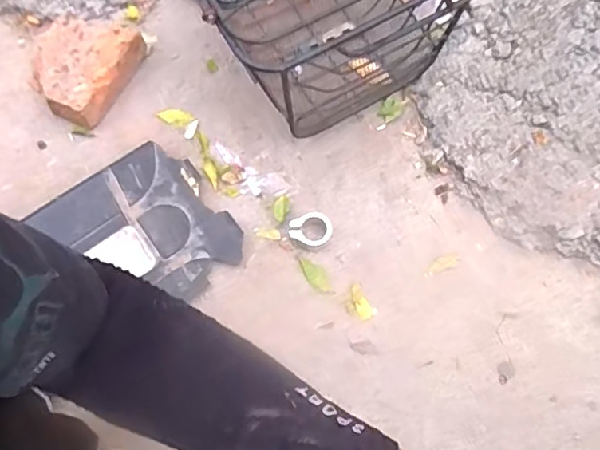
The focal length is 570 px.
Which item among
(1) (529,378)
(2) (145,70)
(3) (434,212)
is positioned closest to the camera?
(1) (529,378)

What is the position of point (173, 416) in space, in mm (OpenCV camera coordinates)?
(-70, 107, 321)

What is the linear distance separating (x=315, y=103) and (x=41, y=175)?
383 mm

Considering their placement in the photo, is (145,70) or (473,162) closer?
(473,162)

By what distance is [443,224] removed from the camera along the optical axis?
28.68 inches

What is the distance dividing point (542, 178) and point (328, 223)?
0.890ft

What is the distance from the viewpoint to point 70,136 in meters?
0.785

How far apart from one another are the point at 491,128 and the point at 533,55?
0.119 m

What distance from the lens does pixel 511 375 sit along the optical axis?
66.1 centimetres

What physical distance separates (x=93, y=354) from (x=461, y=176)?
547 millimetres

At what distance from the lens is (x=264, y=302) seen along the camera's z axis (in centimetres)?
69.5

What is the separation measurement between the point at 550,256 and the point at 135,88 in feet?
1.956

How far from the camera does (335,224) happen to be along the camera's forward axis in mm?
731

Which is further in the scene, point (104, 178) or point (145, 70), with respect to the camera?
point (145, 70)

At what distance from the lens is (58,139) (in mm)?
784

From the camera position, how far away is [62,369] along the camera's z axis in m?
0.319

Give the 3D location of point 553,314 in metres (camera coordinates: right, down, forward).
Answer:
(0.303, 0.107, 0.683)

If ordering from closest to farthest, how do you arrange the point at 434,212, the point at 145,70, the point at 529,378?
1. the point at 529,378
2. the point at 434,212
3. the point at 145,70

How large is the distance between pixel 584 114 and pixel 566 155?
0.195ft

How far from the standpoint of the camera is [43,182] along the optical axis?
768mm

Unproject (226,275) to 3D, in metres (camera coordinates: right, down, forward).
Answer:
(-0.090, 0.062, 0.706)

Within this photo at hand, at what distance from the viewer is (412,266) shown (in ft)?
2.333
